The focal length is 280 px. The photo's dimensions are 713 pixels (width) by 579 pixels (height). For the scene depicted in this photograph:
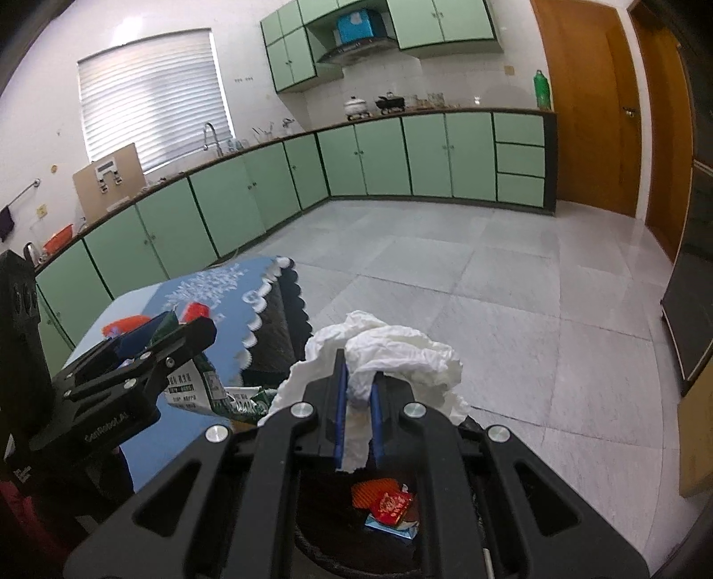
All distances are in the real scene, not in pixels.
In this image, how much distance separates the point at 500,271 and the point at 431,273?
0.335 m

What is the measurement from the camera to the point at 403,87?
2005 mm

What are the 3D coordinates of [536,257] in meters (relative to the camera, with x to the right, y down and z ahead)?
(0.927, -0.179, 1.195)

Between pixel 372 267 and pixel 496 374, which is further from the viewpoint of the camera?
pixel 372 267

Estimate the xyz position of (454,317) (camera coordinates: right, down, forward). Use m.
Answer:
(0.367, 0.097, 0.990)

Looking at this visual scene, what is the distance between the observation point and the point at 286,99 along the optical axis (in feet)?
7.977

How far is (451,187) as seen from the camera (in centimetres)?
190.7

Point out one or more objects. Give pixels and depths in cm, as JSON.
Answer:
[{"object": "crumpled white tissue", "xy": [383, 351], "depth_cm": 10.8}]

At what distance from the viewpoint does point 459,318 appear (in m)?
0.980

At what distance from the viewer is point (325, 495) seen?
409mm

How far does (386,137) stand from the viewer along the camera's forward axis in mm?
1952

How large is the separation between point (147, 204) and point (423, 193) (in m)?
2.054

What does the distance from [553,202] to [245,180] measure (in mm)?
2278

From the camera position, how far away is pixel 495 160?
1572 millimetres

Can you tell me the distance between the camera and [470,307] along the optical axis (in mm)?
1016

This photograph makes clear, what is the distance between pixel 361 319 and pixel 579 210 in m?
2.355

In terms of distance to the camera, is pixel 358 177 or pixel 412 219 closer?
pixel 412 219

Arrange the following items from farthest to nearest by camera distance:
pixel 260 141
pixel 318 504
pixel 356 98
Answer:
pixel 260 141 → pixel 356 98 → pixel 318 504
